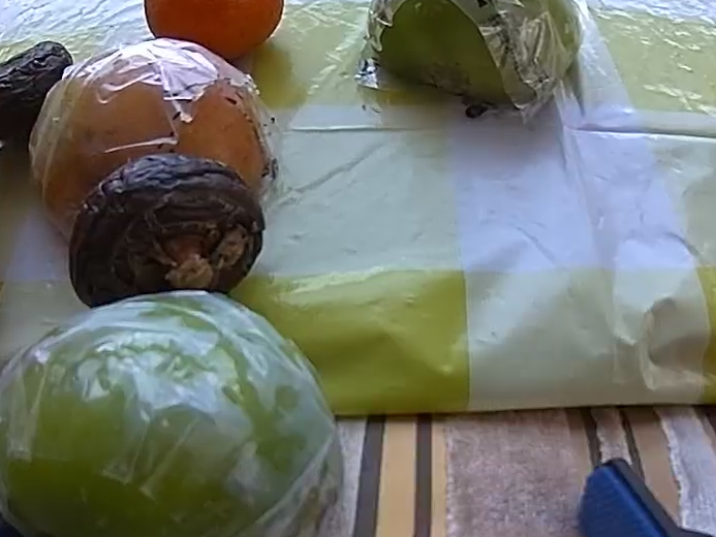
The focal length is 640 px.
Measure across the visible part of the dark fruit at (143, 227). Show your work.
True size: about 3.8 cm
Edges: (72, 235), (263, 215)
Size in pixels = sqrt((263 - 72)^2 + (235 - 215)^2) = 192 px
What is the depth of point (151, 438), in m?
0.079
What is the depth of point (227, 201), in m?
0.120
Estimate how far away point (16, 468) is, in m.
0.080
